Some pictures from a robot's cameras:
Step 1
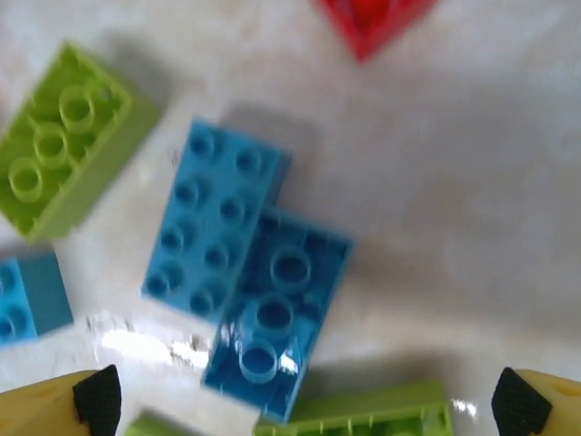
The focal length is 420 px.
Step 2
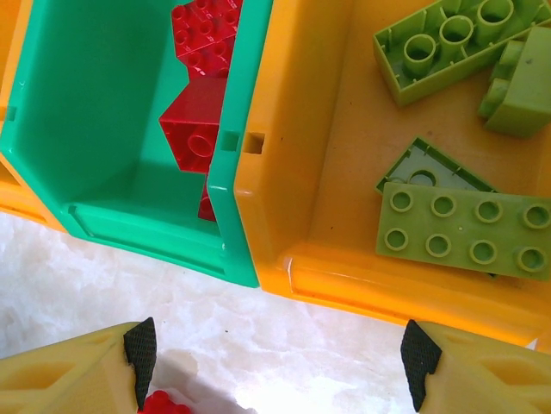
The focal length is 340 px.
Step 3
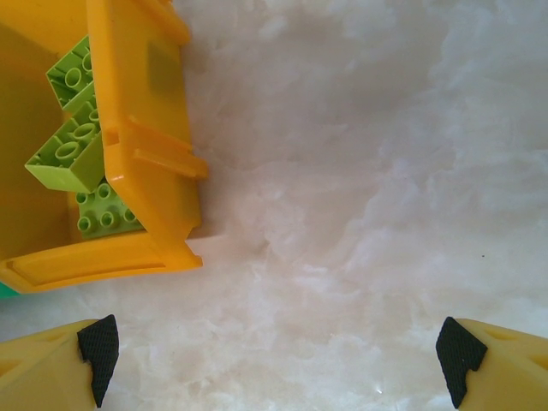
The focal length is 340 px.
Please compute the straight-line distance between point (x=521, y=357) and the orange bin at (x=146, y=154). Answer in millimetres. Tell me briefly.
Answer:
Somewhere around 141 mm.
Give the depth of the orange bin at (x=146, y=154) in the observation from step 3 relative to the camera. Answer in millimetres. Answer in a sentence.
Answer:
The orange bin at (x=146, y=154) in the observation from step 3 sits about 145 mm away.
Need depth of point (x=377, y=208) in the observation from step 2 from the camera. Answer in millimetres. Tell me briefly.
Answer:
Approximately 170 mm.
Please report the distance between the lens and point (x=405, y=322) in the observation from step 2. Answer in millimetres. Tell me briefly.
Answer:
Roughly 134 mm from the viewpoint.
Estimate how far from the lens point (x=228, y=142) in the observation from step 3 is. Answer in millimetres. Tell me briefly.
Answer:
Somewhere near 204 mm.
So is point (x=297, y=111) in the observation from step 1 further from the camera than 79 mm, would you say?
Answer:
Yes.
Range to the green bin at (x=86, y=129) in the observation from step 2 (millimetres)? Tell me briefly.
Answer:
Looks like 181 mm.
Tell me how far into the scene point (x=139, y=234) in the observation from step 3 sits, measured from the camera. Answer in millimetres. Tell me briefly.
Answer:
Roughly 164 mm.
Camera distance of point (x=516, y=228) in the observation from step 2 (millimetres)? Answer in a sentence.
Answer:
It's 128 mm away.
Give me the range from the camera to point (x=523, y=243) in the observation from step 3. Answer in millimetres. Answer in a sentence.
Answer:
It's 153 mm away.
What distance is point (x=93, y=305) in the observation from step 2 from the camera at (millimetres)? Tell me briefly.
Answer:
Somewhere near 230 mm.
